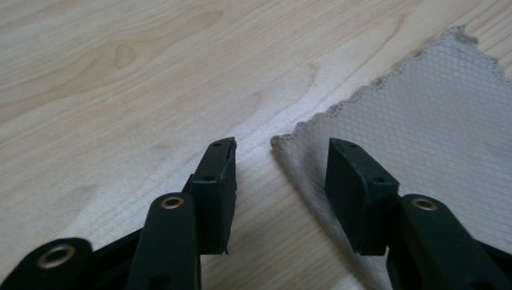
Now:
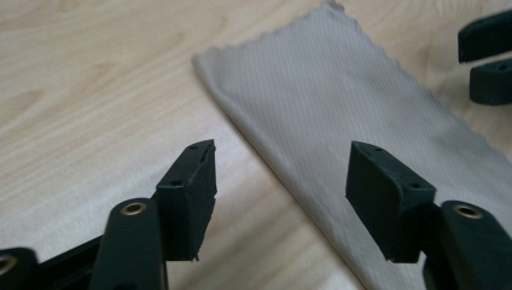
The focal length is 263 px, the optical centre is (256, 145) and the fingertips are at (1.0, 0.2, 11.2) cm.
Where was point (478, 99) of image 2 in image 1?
out of view
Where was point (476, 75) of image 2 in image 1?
out of view
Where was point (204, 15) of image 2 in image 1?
[287, 63]
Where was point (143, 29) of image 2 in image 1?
[211, 89]
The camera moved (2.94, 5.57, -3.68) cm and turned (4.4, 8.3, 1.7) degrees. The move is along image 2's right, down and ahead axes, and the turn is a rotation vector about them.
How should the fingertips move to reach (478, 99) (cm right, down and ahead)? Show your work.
In image 1: out of view, so can't triangulate
Estimated depth ~ 14.2 cm
Right of the camera ~ 12.2 cm
Down from the camera ~ -2.5 cm
Offset = (right, down, depth) - fingertips = (12.2, -2.5, 14.2) - (1.0, 0.2, 11.2) = (11.2, -2.7, 3.0) cm
Would the fingertips close on that exact spot? no
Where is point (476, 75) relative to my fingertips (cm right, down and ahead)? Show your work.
In image 1: out of view, so can't triangulate
Estimated depth ~ 13.6 cm
Right of the camera = (x - centre x) * depth / focal length = (476 - 256) * 13.6 / 263 = 11.4 cm
Down from the camera = (y - centre y) * depth / focal length = (75 - 145) * 13.6 / 263 = -3.6 cm
Offset = (right, down, depth) - fingertips = (11.4, -3.6, 13.6) - (1.0, 0.2, 11.2) = (10.4, -3.8, 2.4) cm
Would the fingertips close on that exact spot? no
